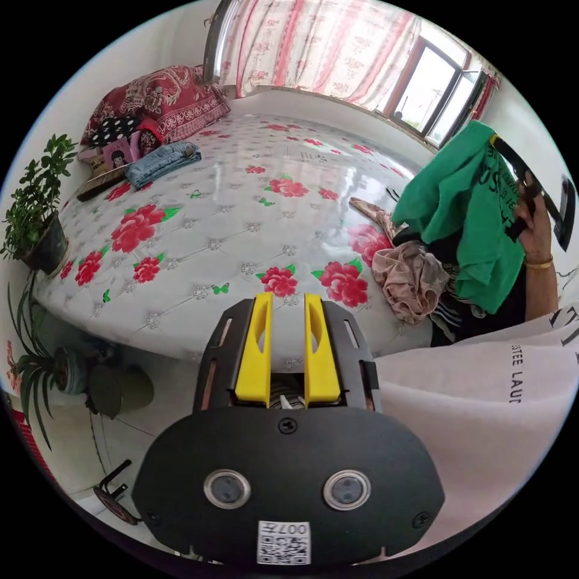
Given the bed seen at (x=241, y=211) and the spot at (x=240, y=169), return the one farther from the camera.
The spot at (x=240, y=169).

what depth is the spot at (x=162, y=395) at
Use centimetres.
89.2 centimetres.

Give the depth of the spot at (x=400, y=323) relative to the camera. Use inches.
17.3 inches.

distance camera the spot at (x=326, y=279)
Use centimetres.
45.7 centimetres.

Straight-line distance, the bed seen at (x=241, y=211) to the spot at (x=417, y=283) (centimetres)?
59.8 centimetres.

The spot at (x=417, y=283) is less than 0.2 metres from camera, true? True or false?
False.

